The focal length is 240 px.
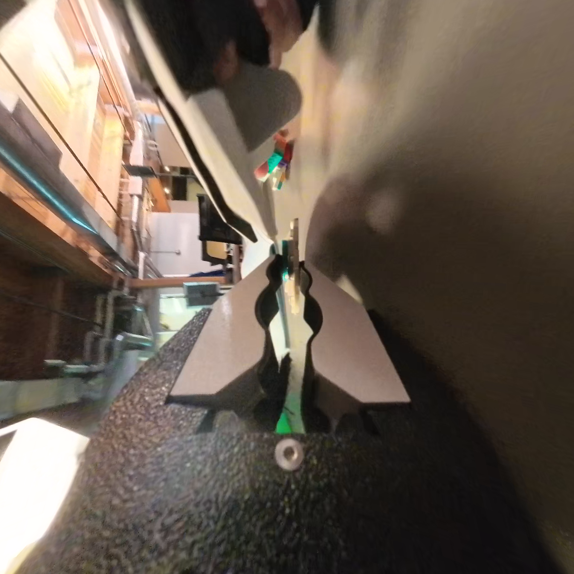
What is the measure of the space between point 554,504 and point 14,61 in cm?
535.5

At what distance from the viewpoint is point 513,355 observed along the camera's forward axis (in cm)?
5.6

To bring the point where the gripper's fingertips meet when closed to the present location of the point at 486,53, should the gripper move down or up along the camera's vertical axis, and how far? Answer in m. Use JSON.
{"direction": "up", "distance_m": 0.041}

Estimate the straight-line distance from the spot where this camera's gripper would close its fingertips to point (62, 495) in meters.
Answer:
0.812

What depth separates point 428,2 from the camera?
0.234 ft

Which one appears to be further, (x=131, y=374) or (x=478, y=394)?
(x=131, y=374)

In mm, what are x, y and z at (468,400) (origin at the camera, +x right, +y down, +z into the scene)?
(50, 31, 67)

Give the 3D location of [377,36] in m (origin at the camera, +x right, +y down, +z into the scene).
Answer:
(0.035, -0.099, 0.095)

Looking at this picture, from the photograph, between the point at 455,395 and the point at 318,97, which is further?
the point at 318,97

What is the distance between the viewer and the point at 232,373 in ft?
0.230

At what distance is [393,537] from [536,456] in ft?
0.127

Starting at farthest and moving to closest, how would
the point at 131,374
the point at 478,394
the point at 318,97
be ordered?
1. the point at 131,374
2. the point at 318,97
3. the point at 478,394

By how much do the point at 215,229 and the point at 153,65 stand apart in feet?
7.000

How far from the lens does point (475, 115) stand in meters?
0.061

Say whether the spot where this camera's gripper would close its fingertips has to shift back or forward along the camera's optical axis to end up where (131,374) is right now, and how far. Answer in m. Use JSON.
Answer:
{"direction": "forward", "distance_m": 4.221}

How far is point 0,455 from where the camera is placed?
36.9 cm

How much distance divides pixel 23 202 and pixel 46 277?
103.6cm

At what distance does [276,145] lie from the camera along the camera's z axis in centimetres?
20.4

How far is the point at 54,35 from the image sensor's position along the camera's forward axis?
3.938 meters

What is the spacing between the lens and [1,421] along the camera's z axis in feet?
8.460

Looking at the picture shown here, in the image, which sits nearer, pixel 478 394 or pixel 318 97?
pixel 478 394

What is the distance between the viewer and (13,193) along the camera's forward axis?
2748 millimetres

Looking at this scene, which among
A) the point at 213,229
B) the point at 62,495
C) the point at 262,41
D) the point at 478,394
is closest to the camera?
the point at 478,394

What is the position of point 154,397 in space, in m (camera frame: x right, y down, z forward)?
(-0.035, 0.029, 0.064)

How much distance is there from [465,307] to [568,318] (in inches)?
0.81

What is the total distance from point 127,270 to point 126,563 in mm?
5544

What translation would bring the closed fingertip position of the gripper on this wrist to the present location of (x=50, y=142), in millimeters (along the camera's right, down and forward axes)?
(-2628, -1588, 2518)
